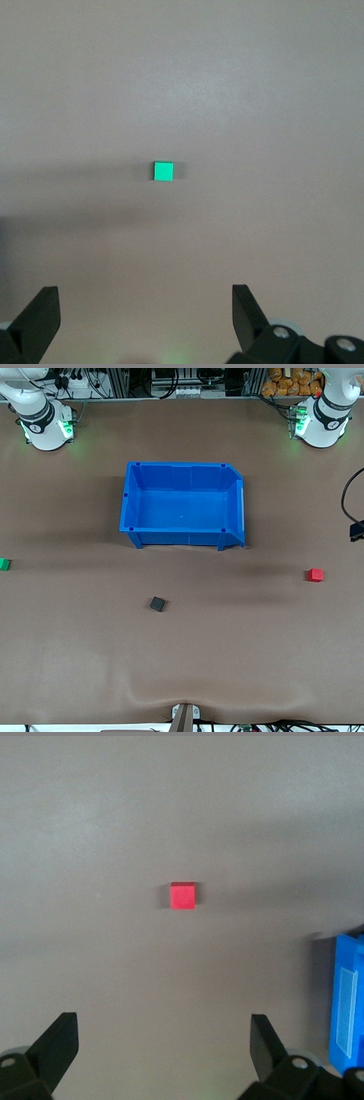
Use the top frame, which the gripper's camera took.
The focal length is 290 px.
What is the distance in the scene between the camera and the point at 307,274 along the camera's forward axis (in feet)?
2.214

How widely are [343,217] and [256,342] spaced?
25.16 inches

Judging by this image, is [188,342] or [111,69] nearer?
[111,69]

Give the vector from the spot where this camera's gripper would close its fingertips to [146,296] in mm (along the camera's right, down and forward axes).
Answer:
(-60, 197, 492)

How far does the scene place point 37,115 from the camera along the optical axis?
1.837 ft

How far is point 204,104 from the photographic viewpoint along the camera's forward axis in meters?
0.582

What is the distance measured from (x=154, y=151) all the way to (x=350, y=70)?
41.9 cm

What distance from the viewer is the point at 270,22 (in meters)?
0.562

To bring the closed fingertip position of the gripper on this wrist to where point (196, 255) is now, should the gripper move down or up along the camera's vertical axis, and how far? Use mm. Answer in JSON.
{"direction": "down", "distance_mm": 102}

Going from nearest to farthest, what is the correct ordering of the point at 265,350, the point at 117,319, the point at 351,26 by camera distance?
the point at 265,350 < the point at 351,26 < the point at 117,319

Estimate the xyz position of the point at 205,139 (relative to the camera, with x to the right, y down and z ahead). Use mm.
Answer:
(47, -85, 596)

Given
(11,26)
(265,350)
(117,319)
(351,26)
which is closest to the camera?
(265,350)

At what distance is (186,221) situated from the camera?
628mm

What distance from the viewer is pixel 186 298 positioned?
66.4 cm

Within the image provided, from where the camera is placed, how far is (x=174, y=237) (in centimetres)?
63.2

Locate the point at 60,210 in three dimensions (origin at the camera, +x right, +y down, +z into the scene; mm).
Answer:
(-255, 60, 601)

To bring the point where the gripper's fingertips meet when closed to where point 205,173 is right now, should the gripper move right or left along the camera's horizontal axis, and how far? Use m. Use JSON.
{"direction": "right", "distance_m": 0.069}

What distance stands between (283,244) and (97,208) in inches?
16.23

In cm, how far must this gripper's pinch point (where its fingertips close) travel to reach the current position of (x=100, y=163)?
46.1

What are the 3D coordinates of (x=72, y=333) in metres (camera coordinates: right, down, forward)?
(-0.253, 0.350, 0.659)

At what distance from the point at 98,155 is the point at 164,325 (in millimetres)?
416

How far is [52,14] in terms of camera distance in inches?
20.76

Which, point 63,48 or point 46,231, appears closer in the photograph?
point 63,48

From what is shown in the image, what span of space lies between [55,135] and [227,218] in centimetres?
39.2

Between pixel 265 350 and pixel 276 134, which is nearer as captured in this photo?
pixel 265 350

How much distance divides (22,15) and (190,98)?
34.8 centimetres

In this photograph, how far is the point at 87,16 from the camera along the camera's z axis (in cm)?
53.3
